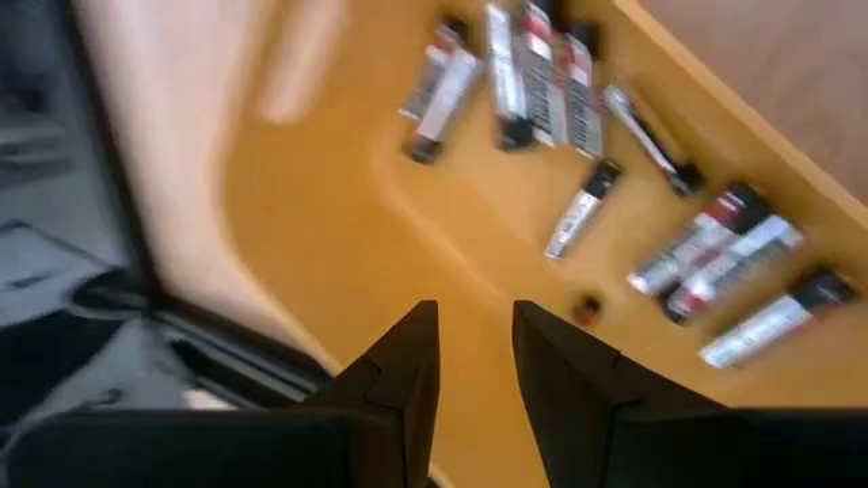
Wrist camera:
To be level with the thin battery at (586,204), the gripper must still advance 2.4 inches.
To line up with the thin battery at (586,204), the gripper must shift right.
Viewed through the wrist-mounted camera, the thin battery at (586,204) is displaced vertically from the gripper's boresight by 0.6 inches up.
